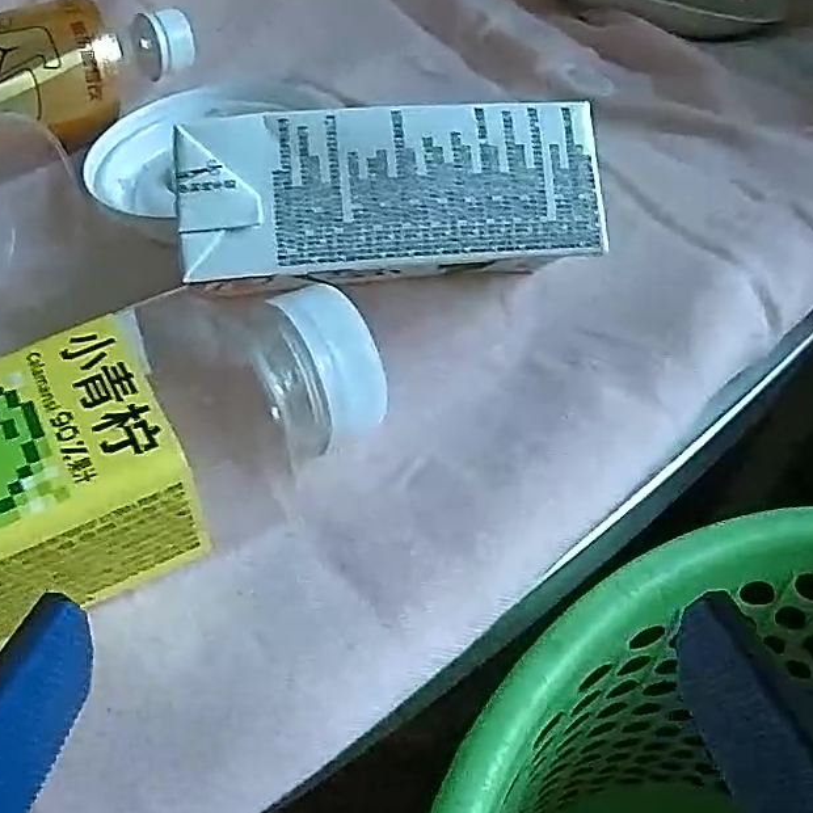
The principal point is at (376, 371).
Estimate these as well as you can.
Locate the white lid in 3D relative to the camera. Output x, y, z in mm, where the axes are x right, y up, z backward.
[-94, 85, -293]

